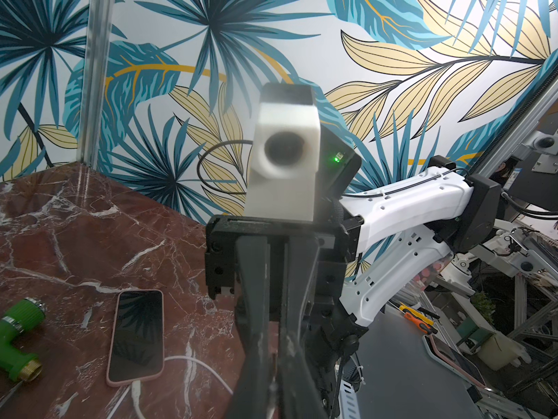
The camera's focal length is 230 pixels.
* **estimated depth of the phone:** 38.0 cm
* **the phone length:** 14.5 cm
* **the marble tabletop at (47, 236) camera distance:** 45.5 cm
